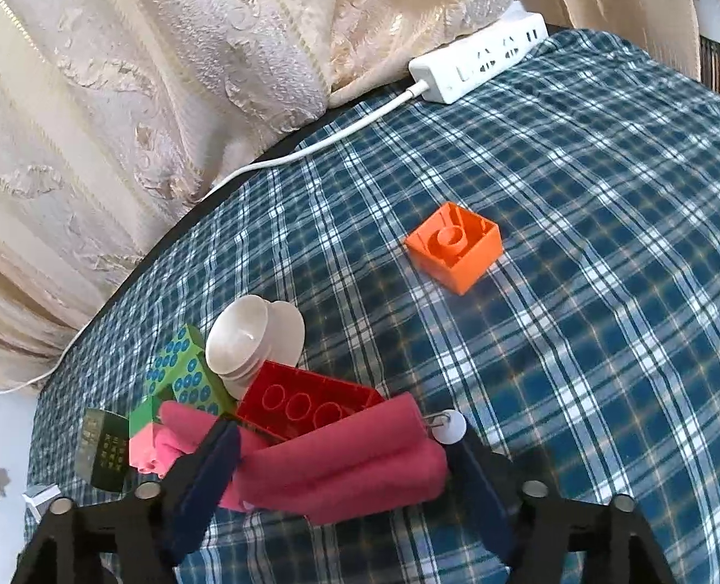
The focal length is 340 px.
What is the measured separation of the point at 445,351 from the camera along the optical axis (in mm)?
138

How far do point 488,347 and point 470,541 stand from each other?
7.7 centimetres

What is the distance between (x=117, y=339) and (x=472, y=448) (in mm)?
407

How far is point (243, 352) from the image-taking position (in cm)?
16.6

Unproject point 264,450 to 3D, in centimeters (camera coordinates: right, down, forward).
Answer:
(-3.2, 5.3, 10.2)

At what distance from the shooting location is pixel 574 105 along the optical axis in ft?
0.605

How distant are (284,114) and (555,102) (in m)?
0.249

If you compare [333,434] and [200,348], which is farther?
[200,348]

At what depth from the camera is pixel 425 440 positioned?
0.093 meters

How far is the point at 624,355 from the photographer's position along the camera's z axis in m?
0.098

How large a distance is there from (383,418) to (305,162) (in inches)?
10.83

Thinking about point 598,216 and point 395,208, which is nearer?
point 598,216

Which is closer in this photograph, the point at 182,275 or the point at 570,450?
the point at 570,450

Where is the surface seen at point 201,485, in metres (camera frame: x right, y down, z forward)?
(-0.042, 0.051, 0.072)

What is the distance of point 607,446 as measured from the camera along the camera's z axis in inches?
3.36

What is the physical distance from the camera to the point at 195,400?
175 millimetres

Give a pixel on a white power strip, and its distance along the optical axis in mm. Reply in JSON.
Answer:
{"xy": [478, 61], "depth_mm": 238}

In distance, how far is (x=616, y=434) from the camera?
0.281ft
